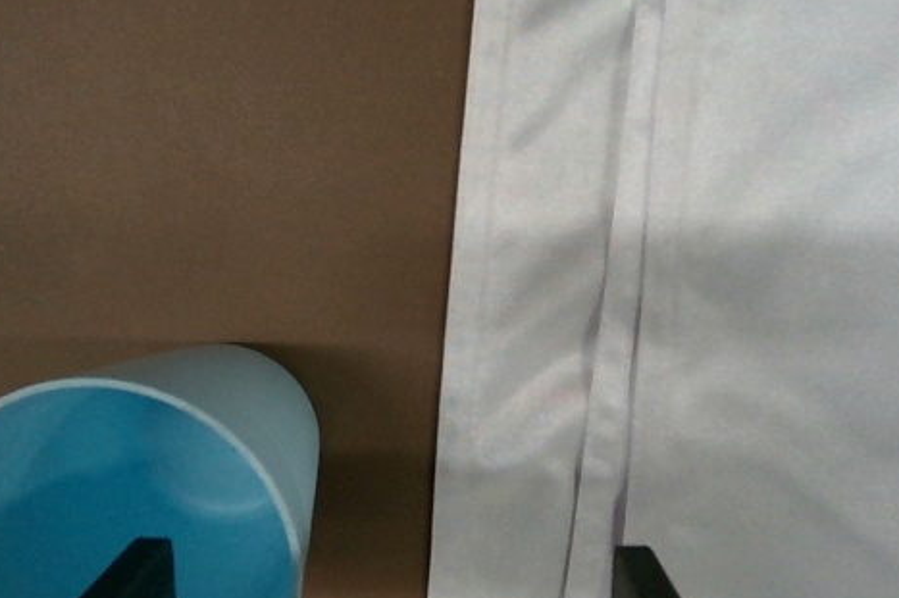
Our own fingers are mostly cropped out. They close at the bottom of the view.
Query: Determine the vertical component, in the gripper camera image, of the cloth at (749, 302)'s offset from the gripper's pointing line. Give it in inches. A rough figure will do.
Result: Up 2 inches.
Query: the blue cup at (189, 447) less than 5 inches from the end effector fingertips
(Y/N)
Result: Y.
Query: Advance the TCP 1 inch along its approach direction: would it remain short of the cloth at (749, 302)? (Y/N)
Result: Y.
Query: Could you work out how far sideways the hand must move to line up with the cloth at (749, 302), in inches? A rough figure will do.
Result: Right 4 inches.
